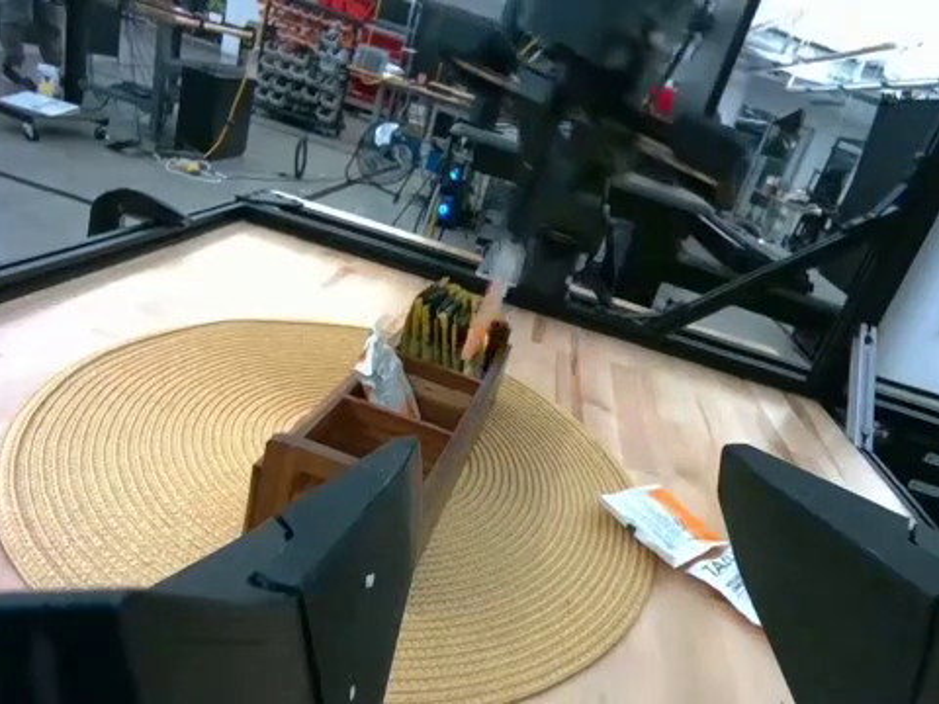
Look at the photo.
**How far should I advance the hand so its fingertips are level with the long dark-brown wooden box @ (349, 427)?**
22.6 cm.

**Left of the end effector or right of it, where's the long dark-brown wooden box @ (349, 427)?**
Looks like left.

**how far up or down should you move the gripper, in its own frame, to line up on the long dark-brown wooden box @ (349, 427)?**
The gripper should go 10.3 cm down.

